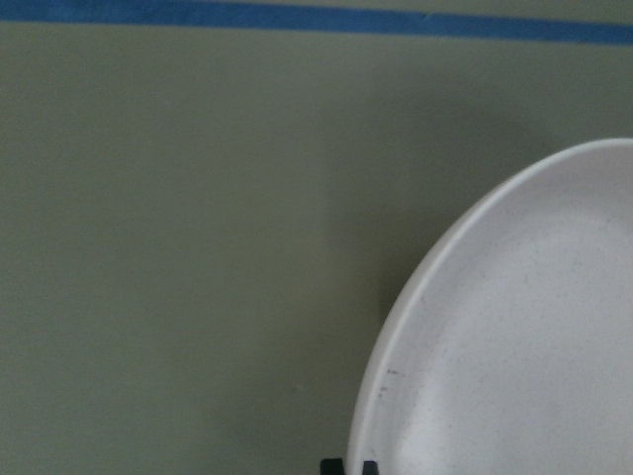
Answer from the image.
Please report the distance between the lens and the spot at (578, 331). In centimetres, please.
18.5 centimeters
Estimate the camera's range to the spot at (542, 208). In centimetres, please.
16.8 centimeters
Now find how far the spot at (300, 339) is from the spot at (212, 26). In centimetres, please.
12.8 centimeters
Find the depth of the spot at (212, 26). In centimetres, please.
17.3 centimeters
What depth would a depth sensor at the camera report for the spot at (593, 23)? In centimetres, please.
21.5 centimeters
